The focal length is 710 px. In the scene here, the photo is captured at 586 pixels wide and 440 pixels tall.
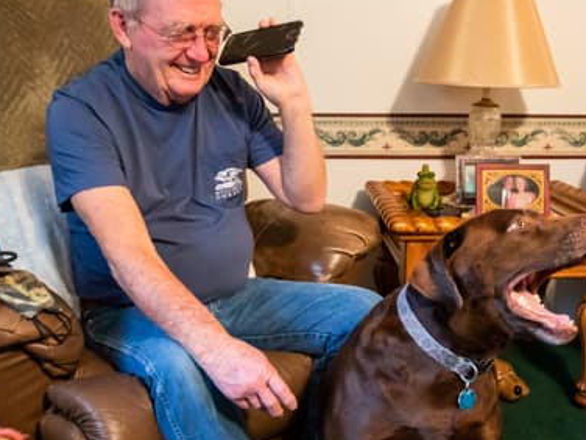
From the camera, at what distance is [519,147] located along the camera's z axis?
264 cm

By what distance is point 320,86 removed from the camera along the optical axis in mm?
2593

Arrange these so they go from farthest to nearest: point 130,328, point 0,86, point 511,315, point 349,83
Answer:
point 349,83 > point 0,86 > point 130,328 > point 511,315

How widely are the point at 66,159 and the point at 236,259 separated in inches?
16.6

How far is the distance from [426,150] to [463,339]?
5.25 feet

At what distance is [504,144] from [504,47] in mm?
554

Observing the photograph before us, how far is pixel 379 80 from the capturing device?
258cm

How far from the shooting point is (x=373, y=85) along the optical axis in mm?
2586

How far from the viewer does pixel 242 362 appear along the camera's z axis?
119 centimetres

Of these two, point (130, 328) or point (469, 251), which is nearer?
point (469, 251)

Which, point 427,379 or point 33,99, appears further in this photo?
point 33,99

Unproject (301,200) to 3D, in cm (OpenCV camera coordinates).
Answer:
(2, -4, 175)

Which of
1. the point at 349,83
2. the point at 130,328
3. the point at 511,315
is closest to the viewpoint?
the point at 511,315

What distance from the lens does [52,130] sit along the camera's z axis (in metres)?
1.41

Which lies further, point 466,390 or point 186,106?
point 186,106

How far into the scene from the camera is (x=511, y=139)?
263 cm

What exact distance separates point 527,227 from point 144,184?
0.77 metres

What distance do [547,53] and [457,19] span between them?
0.30 m

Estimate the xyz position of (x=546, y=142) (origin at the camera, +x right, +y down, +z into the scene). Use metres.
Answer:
(0.94, -0.28, 2.63)

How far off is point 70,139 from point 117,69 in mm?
217

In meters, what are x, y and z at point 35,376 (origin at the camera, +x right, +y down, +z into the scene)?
(-0.48, 0.29, 1.31)

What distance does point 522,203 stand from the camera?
6.84 ft

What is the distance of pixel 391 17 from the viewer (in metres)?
2.52
